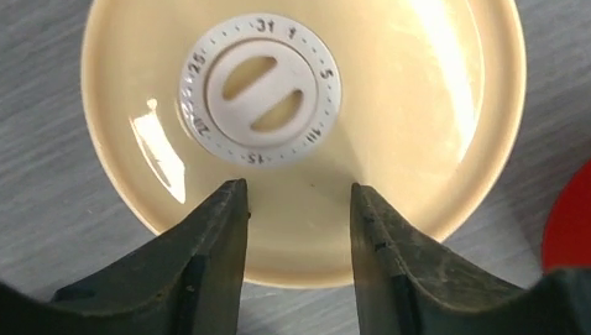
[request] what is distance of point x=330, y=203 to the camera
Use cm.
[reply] 15.3 centimeters
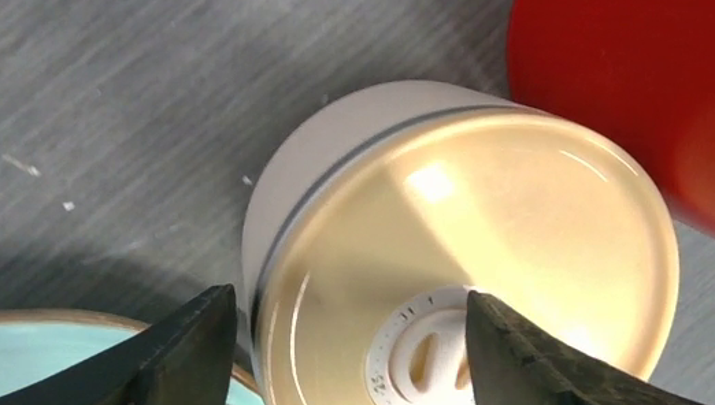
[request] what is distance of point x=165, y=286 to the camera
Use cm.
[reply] 20.1 centimeters
